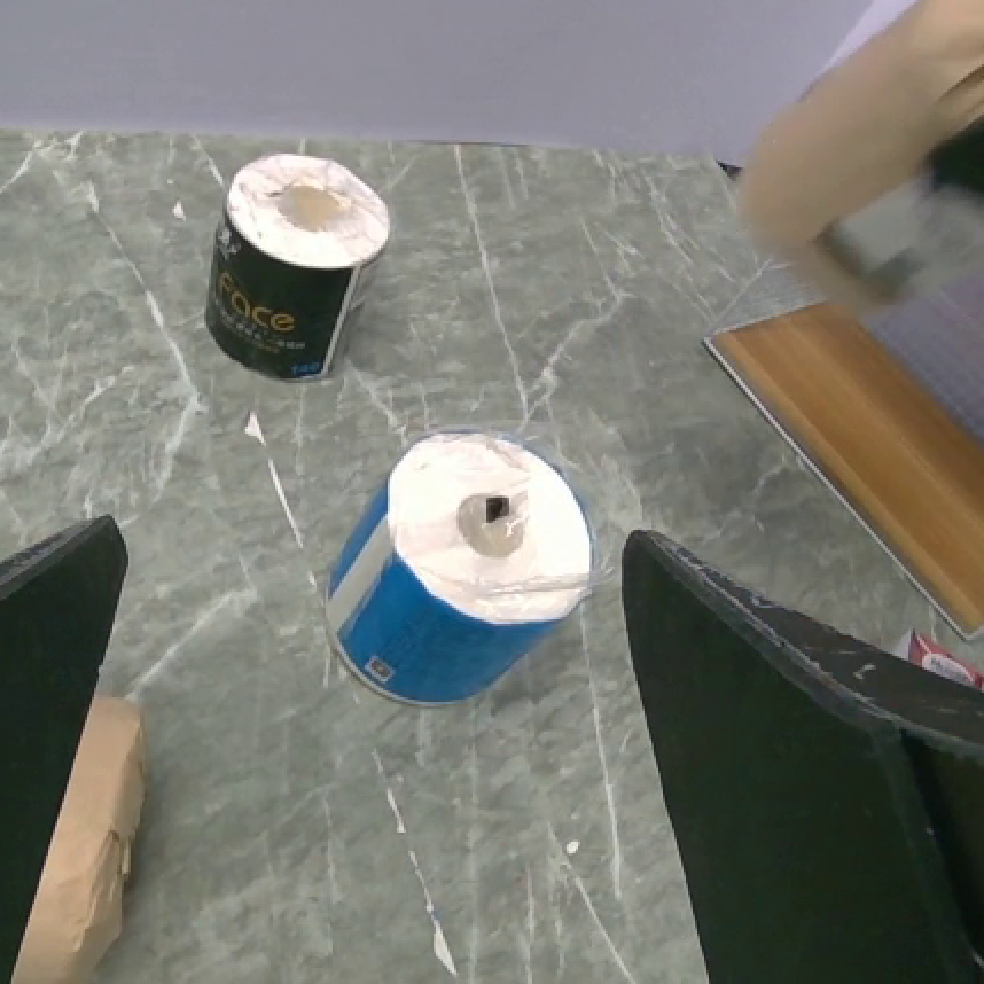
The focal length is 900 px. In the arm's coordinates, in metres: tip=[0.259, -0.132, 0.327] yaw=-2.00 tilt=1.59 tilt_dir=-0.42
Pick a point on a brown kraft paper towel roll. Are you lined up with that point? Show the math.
Brown kraft paper towel roll: pixel (948, 60)
Where the gripper would land, going straight down: (150, 936)
Offset right in the image ≈ 0.195 m
Offset up in the image ≈ 0.227 m
Image right, in the arm's axes = (cos(yaw), sin(yaw)) = (cos(-2.00), sin(-2.00)) = (-0.416, -0.909)
Image up, in the arm's axes = (-sin(yaw), cos(yaw)) = (0.909, -0.416)
Move = offset right × image right + offset up × image up = 0.195 × (-0.416, -0.909) + 0.227 × (0.909, -0.416) = (0.125, -0.272) m
Goal = tip + move = (0.259, -0.132) + (0.125, -0.272) = (0.384, -0.404) m
Distance to move = √(0.125² + (-0.272)²) = 0.299 m
Lined up (within 0.02 m)? 0.299 ≥ 0.02, so no
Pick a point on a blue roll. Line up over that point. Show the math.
Blue roll: pixel (464, 565)
Where the gripper would land, going straight down: (150, 936)
Offset right in the image ≈ 0.103 m
Offset up in the image ≈ 0.141 m
Image right, in the arm's axes = (cos(yaw), sin(yaw)) = (cos(-2.00), sin(-2.00)) = (-0.416, -0.909)
Image up, in the arm's axes = (-sin(yaw), cos(yaw)) = (0.909, -0.416)
Move = offset right × image right + offset up × image up = 0.103 × (-0.416, -0.909) + 0.141 × (0.909, -0.416) = (0.085, -0.152) m
Goal = tip + move = (0.259, -0.132) + (0.085, -0.152) = (0.344, -0.284) m
Distance to move = √(0.085² + (-0.152)²) = 0.174 m
Already lined up (within 0.02 m)? 0.174 ≥ 0.02, so no
